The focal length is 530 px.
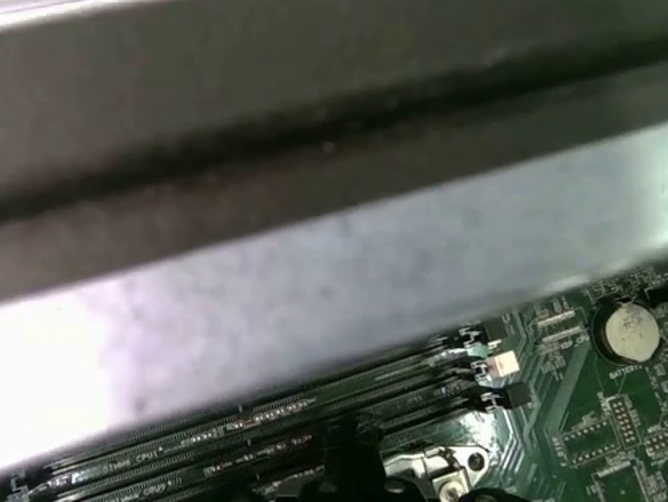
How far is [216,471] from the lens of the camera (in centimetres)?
15.9

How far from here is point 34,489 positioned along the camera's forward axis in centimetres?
14.4

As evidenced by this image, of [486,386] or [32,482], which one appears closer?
[32,482]

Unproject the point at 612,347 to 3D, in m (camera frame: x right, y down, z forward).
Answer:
(0.095, 0.033, 0.182)

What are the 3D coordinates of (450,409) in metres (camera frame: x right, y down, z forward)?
(0.037, 0.051, 0.172)

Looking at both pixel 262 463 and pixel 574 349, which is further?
pixel 574 349

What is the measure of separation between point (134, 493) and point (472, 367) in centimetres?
11.0

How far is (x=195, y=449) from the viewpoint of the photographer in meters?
0.160

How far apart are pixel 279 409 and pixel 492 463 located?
0.073m

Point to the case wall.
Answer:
(294, 118)

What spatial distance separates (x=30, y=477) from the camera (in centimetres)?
14.4

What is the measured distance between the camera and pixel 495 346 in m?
0.176

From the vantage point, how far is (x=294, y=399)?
0.545 feet

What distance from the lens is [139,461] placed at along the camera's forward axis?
0.152 meters

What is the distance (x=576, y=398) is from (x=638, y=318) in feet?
0.116

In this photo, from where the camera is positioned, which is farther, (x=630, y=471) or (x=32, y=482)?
(x=630, y=471)

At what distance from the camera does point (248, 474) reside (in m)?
0.161

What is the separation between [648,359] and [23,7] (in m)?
0.267
